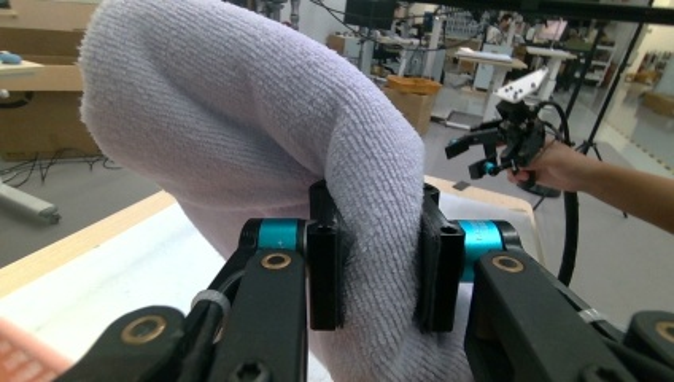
Checking: how far is the spot at pixel column 595, row 80 from my camera right now, in centimetres? Tell me briefly.
Depth: 398.6 centimetres.
Depth estimate for the spot at pixel column 272, row 64, please. [centimetres] Tell me briefly.
8.8 centimetres.
how far away is the towel @ column 240, row 120 from the camera in this shot
[centimetres] Answer in a sentence.
Its depth is about 9.7 centimetres.
Along the camera's depth axis, how much farther is the spot at pixel column 450, row 37 than the spot at pixel column 355, row 346, in centimetres? Answer in a sentence.
The spot at pixel column 450, row 37 sits 359.8 centimetres further back.
depth of the spot at pixel column 96, row 312 relative to the spot at pixel column 232, row 83, how much more
[centimetres] Answer in a sentence.
The spot at pixel column 96, row 312 sits 23.2 centimetres further back.
How far is the spot at pixel column 509, row 271 from me, looking through this camera, in centimetres? Answer in a sentence.
I'd estimate 6.9 centimetres.
